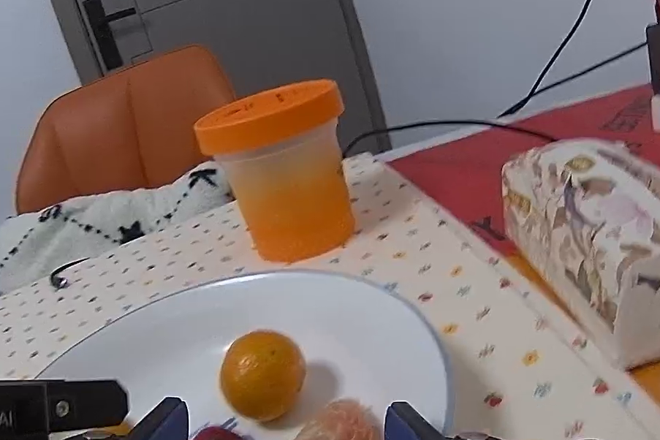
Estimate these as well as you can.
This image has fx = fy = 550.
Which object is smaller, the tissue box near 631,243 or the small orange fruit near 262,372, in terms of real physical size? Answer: small orange fruit
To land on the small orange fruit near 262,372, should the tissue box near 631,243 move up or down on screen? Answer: down
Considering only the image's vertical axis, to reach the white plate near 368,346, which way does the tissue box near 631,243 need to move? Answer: down
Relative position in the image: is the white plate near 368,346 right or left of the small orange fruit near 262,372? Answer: right
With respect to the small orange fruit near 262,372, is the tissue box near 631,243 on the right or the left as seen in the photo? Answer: right
